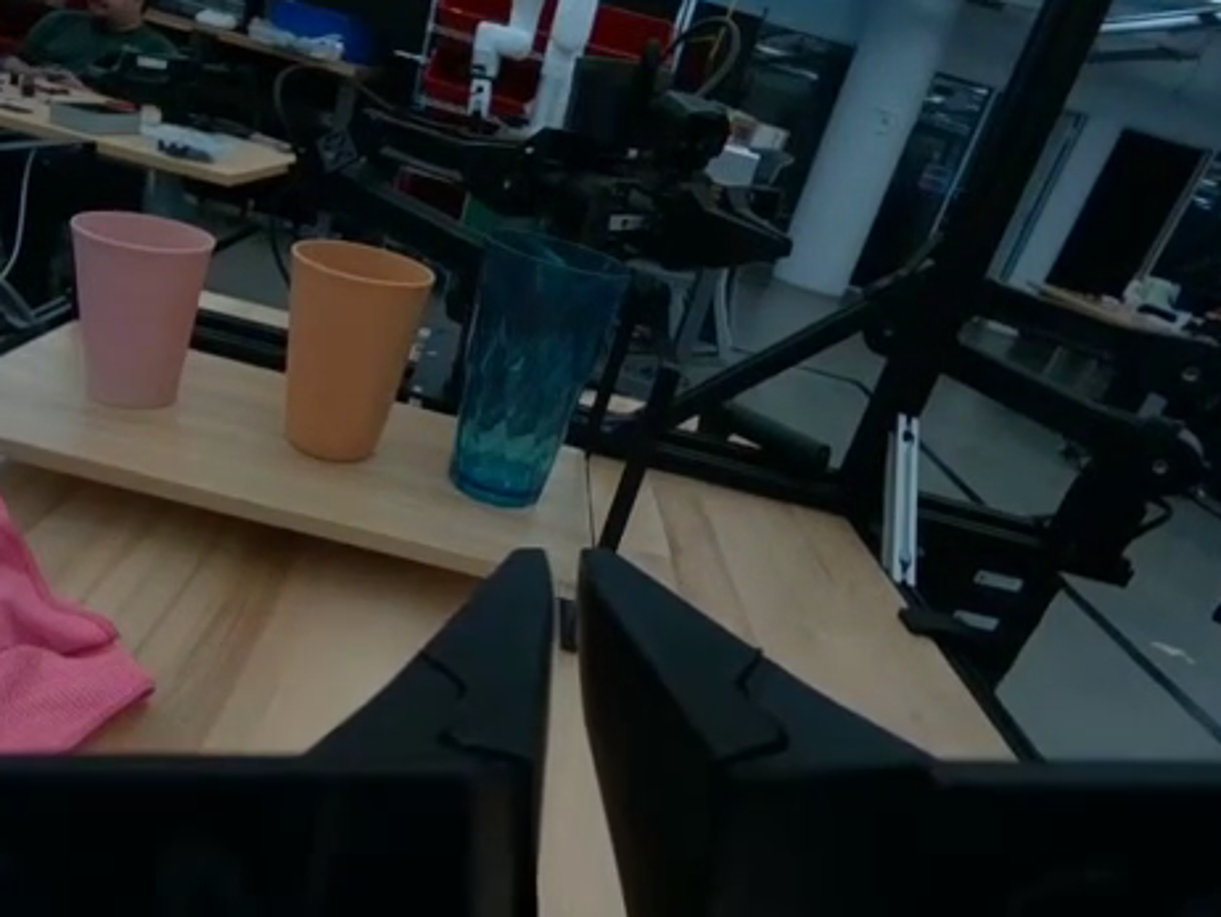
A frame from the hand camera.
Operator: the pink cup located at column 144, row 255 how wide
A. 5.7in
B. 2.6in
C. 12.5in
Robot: B.
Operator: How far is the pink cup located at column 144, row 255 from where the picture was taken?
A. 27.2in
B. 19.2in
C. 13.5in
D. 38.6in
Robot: B.
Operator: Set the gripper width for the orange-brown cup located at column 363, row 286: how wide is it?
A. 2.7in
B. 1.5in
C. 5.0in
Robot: A.
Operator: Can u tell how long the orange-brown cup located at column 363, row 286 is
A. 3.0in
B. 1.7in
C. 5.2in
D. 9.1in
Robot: C.
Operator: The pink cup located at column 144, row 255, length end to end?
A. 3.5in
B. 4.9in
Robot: B.
